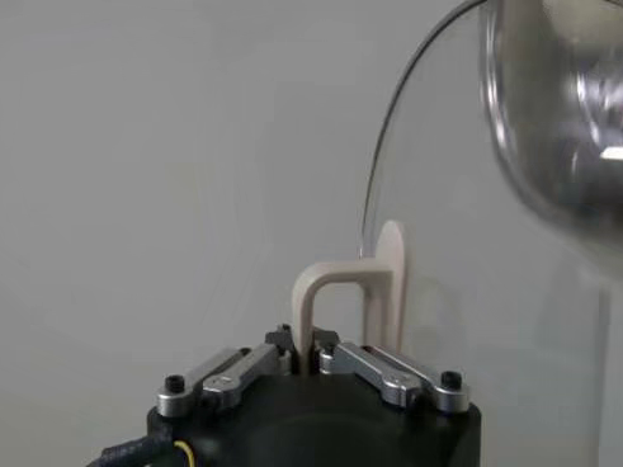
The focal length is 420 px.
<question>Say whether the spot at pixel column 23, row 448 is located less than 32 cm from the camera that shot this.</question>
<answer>No</answer>
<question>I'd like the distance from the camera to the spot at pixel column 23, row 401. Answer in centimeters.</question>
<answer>Somewhere near 59.3 cm.</answer>
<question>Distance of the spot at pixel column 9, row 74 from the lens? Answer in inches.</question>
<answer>Approximately 20.1 in.</answer>
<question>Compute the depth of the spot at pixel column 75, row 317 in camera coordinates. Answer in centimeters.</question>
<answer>It's about 56.7 cm away.</answer>
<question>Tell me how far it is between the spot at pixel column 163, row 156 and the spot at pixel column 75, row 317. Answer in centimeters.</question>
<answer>About 26.6 cm, straight-line.</answer>
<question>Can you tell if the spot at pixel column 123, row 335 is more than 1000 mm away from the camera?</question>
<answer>No</answer>
